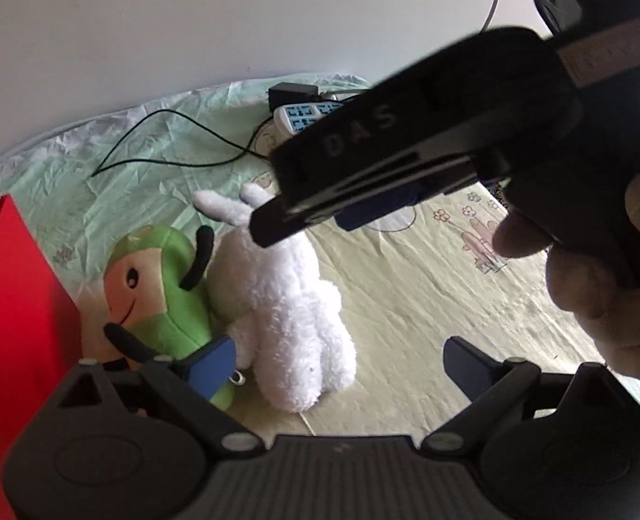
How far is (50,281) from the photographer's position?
0.202 meters

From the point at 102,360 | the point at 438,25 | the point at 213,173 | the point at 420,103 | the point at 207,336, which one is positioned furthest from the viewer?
the point at 438,25

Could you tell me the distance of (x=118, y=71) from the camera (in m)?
0.444

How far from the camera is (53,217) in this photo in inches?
12.69

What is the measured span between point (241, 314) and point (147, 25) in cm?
50.8

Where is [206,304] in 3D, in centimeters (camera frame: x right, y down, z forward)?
(-7.1, 2.8, 20.9)

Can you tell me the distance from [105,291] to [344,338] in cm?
16.3

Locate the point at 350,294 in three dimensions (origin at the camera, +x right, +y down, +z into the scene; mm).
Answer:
(25, 28, 280)

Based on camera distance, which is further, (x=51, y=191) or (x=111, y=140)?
(x=111, y=140)

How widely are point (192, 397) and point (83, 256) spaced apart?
0.294m

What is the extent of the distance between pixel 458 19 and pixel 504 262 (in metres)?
0.607

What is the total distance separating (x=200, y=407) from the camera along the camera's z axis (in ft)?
0.249

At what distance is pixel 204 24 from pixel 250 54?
0.104 m

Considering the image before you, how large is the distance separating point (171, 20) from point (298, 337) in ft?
1.748

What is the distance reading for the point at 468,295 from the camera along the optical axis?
283mm

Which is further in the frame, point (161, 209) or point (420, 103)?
point (161, 209)

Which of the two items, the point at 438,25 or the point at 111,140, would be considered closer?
the point at 111,140

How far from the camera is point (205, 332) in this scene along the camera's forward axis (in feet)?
0.642

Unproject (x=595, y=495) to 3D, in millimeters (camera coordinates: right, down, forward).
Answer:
(45, 40, 34)

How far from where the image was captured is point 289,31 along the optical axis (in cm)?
51.6

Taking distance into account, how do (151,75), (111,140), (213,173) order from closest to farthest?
1. (213,173)
2. (111,140)
3. (151,75)

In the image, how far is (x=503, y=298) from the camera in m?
0.280

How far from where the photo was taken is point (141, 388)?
0.290ft
